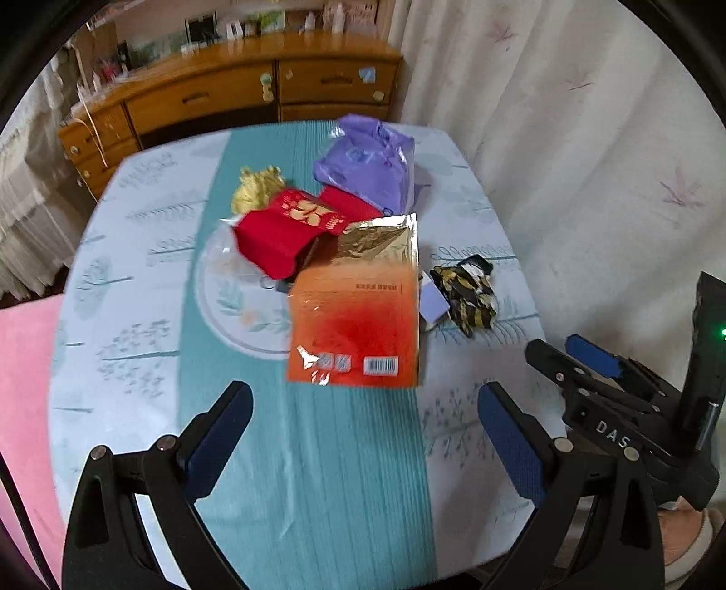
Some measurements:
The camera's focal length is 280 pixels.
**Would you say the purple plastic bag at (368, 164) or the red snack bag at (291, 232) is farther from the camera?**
The purple plastic bag lies farther out.

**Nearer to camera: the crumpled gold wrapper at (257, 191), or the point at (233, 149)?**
The crumpled gold wrapper at (257, 191).

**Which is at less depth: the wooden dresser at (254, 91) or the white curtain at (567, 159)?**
The white curtain, it seems.

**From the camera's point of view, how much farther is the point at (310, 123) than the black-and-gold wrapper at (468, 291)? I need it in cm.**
Looks like 16.6 cm.

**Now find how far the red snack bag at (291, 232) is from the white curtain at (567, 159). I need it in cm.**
Estimated: 34.1 cm.

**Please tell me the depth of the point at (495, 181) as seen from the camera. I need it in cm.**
Estimated at 38.7 cm.

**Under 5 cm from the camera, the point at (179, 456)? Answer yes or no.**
No.

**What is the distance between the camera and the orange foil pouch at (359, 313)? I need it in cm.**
I'd say 23.4 cm.

